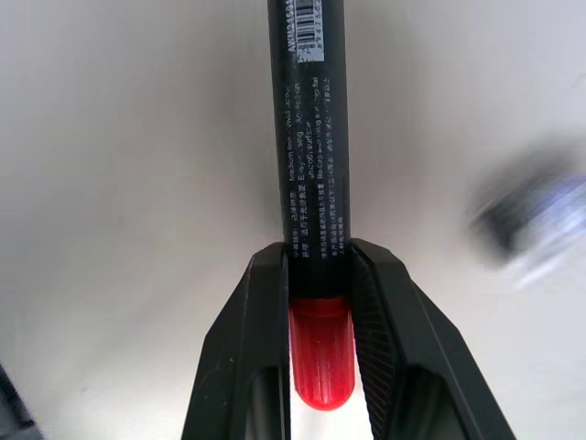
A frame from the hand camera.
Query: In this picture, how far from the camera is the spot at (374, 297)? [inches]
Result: 2.7 inches
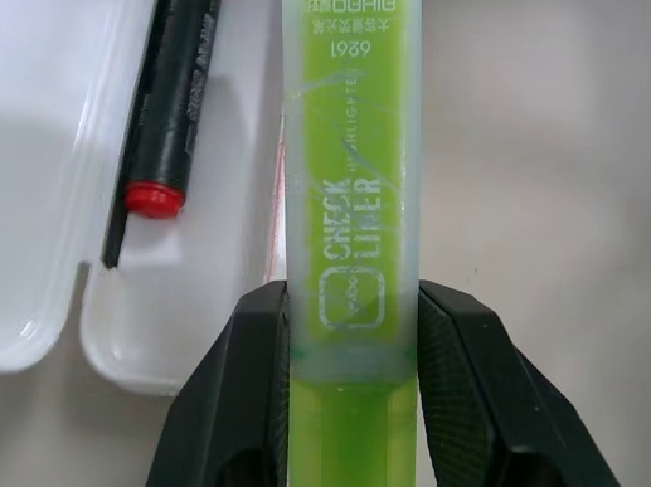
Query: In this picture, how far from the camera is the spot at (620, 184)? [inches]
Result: 6.8 inches
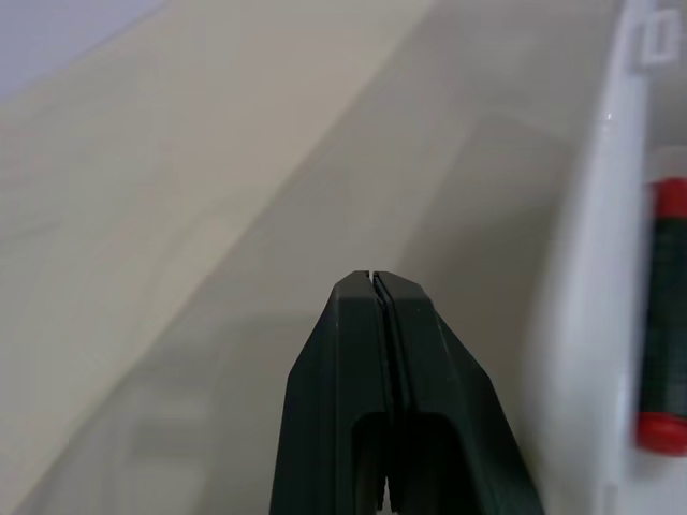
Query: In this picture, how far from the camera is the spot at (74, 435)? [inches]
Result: 6.6 inches
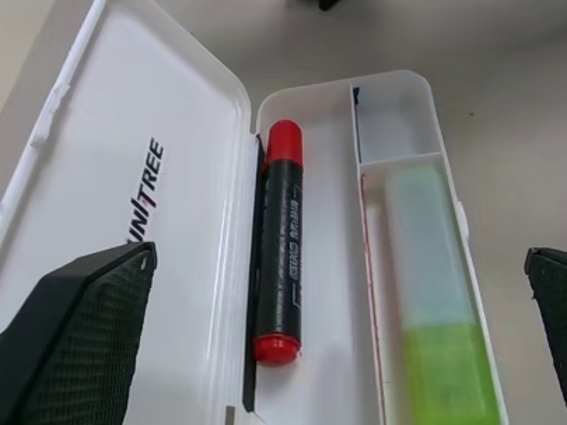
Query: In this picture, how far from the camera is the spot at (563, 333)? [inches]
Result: 3.5 inches
